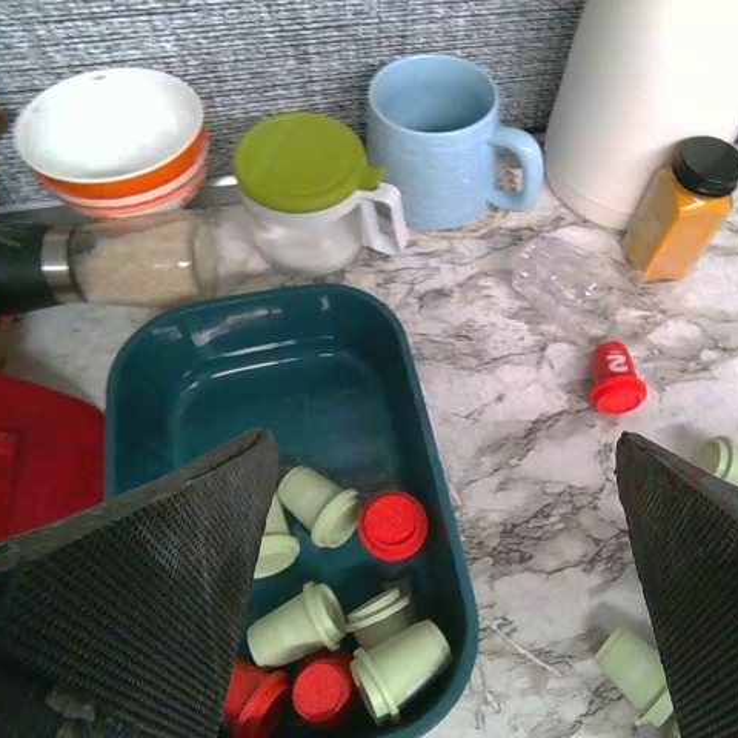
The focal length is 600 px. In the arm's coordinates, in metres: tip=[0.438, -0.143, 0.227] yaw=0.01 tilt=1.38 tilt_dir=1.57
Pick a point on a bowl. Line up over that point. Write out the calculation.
Bowl: pixel (113, 131)
Spot straight below the gripper: (403, 588)
Offset right in the image ≈ -0.222 m
Offset up in the image ≈ 0.301 m
Image right, in the arm's axes = (cos(yaw), sin(yaw)) = (cos(0.01), sin(0.01)) = (1.000, 0.010)
Image up, in the arm's axes = (-sin(yaw), cos(yaw)) = (-0.010, 1.000)
Move = offset right * image right + offset up * image up = -0.222 * (1.000, 0.010) + 0.301 * (-0.010, 1.000) = (-0.225, 0.299) m
Target = tip + move = (0.438, -0.143) + (-0.225, 0.299) = (0.213, 0.156) m
Length of the move = sqrt((-0.225)^2 + 0.299^2) = 0.374 m
Lined up before moving (within 0.02 m)? 0.374 >= 0.02, so no
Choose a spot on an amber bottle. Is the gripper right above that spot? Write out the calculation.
Amber bottle: pixel (681, 208)
Spot straight below the gripper: (403, 588)
Offset right in the image ≈ 0.170 m
Offset up in the image ≈ 0.226 m
Image right, in the arm's axes = (cos(yaw), sin(yaw)) = (cos(0.01), sin(0.01)) = (1.000, 0.010)
Image up, in the arm's axes = (-sin(yaw), cos(yaw)) = (-0.010, 1.000)
Move = offset right * image right + offset up * image up = 0.170 * (1.000, 0.010) + 0.226 * (-0.010, 1.000) = (0.168, 0.228) m
Target = tip + move = (0.438, -0.143) + (0.168, 0.228) = (0.606, 0.085) m
Length of the move = sqrt(0.168^2 + 0.228^2) = 0.283 m
Lined up (within 0.02 m)? 0.283 >= 0.02, so no
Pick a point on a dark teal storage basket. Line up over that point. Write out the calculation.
Dark teal storage basket: pixel (266, 385)
Spot straight below the gripper: (403, 588)
Offset right in the image ≈ -0.093 m
Offset up in the image ≈ 0.123 m
Image right, in the arm's axes = (cos(yaw), sin(yaw)) = (cos(0.01), sin(0.01)) = (1.000, 0.010)
Image up, in the arm's axes = (-sin(yaw), cos(yaw)) = (-0.010, 1.000)
Move = offset right * image right + offset up * image up = -0.093 * (1.000, 0.010) + 0.123 * (-0.010, 1.000) = (-0.094, 0.122) m
Target = tip + move = (0.438, -0.143) + (-0.094, 0.122) = (0.344, -0.021) m
Length of the move = sqrt((-0.094)^2 + 0.122^2) = 0.154 m
Lined up before moving (within 0.02 m)? 0.154 >= 0.02, so no
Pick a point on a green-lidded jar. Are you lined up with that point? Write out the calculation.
Green-lidded jar: pixel (312, 192)
Spot straight below the gripper: (403, 588)
Offset right in the image ≈ -0.067 m
Offset up in the image ≈ 0.219 m
Image right, in the arm's axes = (cos(yaw), sin(yaw)) = (cos(0.01), sin(0.01)) = (1.000, 0.010)
Image up, in the arm's axes = (-sin(yaw), cos(yaw)) = (-0.010, 1.000)
Move = offset right * image right + offset up * image up = -0.067 * (1.000, 0.010) + 0.219 * (-0.010, 1.000) = (-0.069, 0.218) m
Target = tip + move = (0.438, -0.143) + (-0.069, 0.218) = (0.369, 0.075) m
Length of the move = sqrt((-0.069)^2 + 0.218^2) = 0.229 m
Lined up (within 0.02 m)? 0.229 >= 0.02, so no
